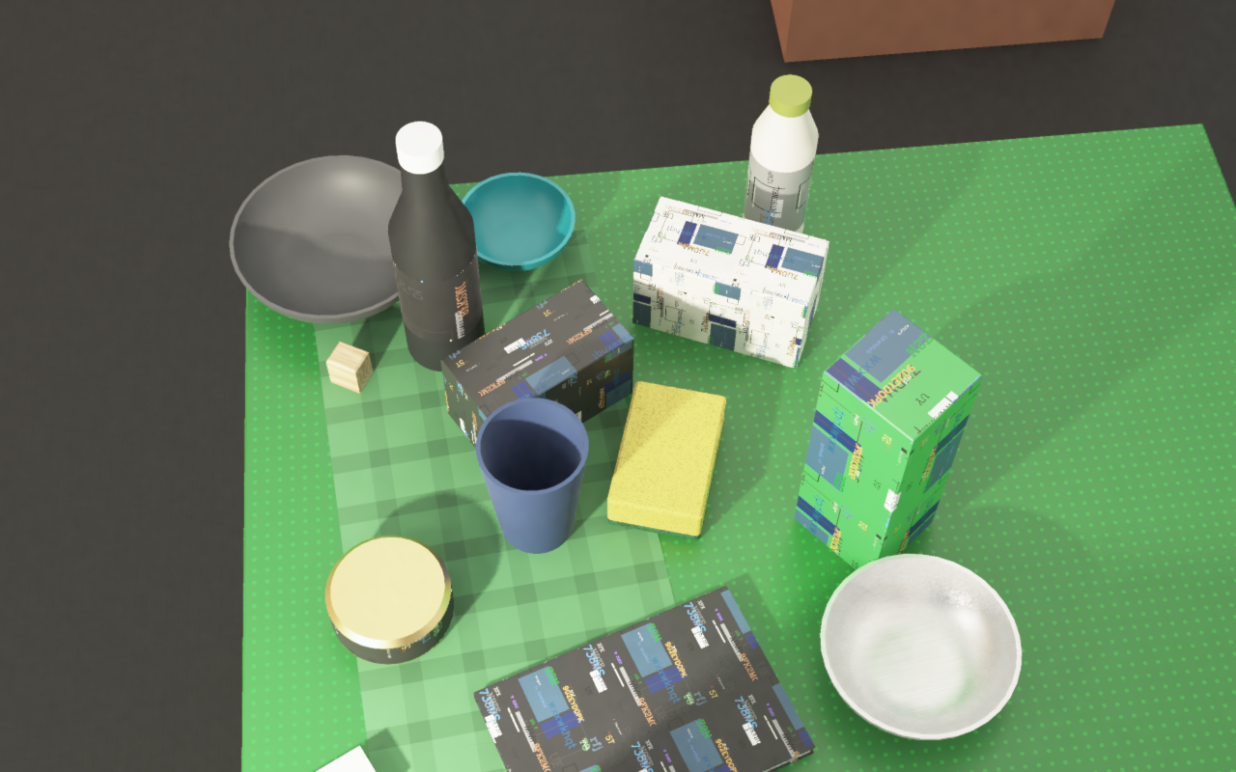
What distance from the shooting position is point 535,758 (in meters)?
1.10

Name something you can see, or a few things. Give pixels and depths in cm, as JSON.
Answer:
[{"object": "bowl", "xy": [320, 239], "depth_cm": 134.2}, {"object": "sponge", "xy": [666, 460], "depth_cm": 120.0}]

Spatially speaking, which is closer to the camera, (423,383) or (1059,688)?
(1059,688)

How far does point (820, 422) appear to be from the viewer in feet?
3.60

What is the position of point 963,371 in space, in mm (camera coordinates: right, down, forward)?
(215, -9, 1053)

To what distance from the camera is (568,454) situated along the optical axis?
117.0 centimetres

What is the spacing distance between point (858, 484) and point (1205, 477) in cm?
29.9

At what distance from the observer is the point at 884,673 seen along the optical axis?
114.7 centimetres

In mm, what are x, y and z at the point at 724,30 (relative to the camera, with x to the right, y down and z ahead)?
(153, -509, 2421)

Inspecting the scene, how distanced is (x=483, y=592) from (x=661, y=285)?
0.26 meters

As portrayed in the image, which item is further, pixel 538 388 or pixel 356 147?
pixel 356 147

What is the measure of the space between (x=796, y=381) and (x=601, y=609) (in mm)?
239

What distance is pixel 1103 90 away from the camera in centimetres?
236.5

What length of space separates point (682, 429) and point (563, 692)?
0.21 meters

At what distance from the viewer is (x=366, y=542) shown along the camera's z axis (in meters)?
1.16

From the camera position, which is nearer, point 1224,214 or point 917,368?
point 917,368

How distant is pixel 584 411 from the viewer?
48.98 inches

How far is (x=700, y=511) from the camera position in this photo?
46.38 inches
